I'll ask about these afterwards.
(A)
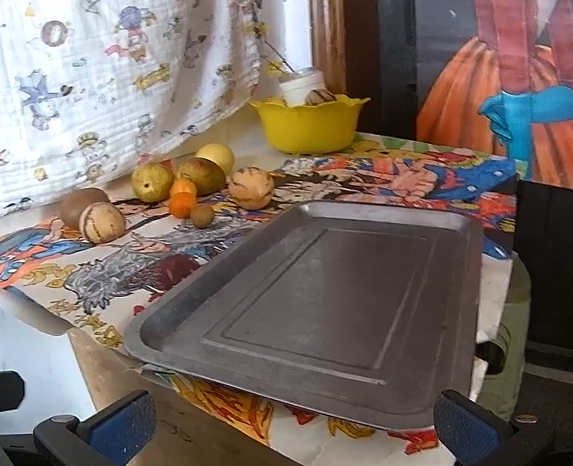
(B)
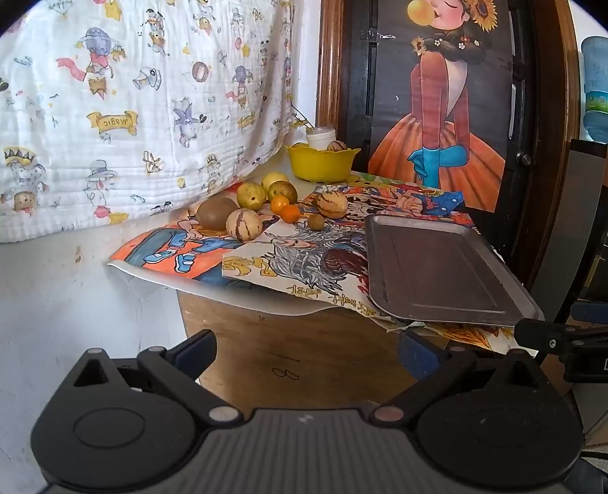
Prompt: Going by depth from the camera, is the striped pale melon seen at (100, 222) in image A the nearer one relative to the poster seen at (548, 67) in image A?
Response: Yes.

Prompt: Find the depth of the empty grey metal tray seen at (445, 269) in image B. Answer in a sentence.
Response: Measured from the camera, the empty grey metal tray seen at (445, 269) in image B is 33.6 centimetres away.

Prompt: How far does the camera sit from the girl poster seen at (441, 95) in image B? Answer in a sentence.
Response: The distance between the camera and the girl poster seen at (441, 95) in image B comes out to 87.4 centimetres.

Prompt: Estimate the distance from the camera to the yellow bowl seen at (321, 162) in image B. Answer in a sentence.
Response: The photo places the yellow bowl seen at (321, 162) in image B at a depth of 70.7 centimetres.

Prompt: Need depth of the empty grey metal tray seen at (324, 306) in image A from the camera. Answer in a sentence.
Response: From where the picture was taken, the empty grey metal tray seen at (324, 306) in image A is about 29.2 centimetres away.

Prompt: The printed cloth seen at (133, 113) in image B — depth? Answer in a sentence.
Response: The printed cloth seen at (133, 113) in image B lies at roughly 25.2 centimetres from the camera.

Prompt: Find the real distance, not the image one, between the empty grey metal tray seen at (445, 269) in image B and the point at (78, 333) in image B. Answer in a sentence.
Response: A straight line from the empty grey metal tray seen at (445, 269) in image B to the point at (78, 333) in image B would be 47.4 centimetres long.

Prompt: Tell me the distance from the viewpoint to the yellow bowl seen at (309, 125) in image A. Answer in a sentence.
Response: Measured from the camera, the yellow bowl seen at (309, 125) in image A is 72.8 centimetres away.

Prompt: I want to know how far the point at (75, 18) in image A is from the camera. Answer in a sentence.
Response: The depth at the point at (75, 18) in image A is 44.2 centimetres.

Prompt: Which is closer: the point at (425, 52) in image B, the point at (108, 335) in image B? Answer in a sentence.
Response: Depth-wise, of the point at (425, 52) in image B and the point at (108, 335) in image B, the nearer is the point at (108, 335) in image B.

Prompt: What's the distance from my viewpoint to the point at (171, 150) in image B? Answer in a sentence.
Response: From where the picture was taken, the point at (171, 150) in image B is about 33.2 centimetres away.

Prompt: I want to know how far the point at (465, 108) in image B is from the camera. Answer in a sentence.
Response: In camera coordinates, the point at (465, 108) in image B has a depth of 86.8 centimetres.

